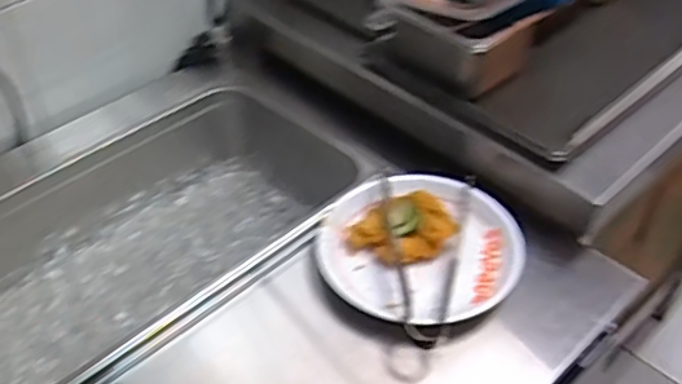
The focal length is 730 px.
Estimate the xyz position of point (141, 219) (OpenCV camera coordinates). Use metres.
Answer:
(-0.276, 0.038, 1.017)

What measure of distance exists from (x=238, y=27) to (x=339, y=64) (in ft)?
0.660

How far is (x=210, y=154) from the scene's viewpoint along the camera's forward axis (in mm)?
1105

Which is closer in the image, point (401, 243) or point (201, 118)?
point (401, 243)

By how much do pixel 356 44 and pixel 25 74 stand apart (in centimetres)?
44.2

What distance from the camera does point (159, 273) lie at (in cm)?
93.3

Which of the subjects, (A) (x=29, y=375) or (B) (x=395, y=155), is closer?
(A) (x=29, y=375)

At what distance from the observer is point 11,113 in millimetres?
952

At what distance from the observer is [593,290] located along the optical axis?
2.636 ft

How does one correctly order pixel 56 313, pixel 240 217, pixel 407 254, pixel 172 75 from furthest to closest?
pixel 172 75, pixel 240 217, pixel 56 313, pixel 407 254

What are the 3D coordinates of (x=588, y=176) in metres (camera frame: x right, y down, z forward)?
(0.271, -0.017, 0.806)

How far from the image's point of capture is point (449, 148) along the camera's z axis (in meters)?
0.939

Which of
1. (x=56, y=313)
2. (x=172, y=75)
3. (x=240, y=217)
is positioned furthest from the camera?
(x=172, y=75)

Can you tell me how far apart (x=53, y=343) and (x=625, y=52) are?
876mm

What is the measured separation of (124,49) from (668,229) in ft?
3.001

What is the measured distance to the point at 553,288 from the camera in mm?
798

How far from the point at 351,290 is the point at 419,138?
0.287m

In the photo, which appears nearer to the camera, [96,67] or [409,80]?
[409,80]

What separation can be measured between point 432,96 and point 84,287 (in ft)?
1.639

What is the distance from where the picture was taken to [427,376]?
753 millimetres

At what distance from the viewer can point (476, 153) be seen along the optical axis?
0.902 metres

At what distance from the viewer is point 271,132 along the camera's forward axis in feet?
3.425

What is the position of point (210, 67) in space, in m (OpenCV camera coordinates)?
(-0.202, -0.192, 1.134)
